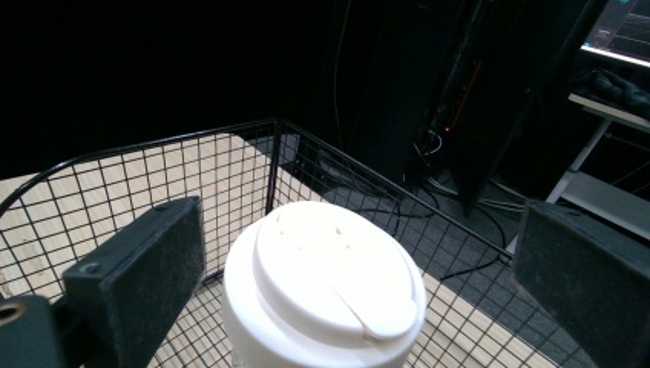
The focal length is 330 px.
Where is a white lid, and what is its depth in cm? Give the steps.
Pixel: (333, 275)
Edges: (256, 281), (407, 264)
Size in the image = √((407 - 256)² + (281 - 264)²) = 152 px
Physical size ≈ 6.4 cm
Depth = focal length · physical size / size in the image = 330 · 6.4 / 152 = 13.9 cm
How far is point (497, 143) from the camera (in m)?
1.428
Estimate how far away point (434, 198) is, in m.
1.786
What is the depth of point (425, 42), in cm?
135.8
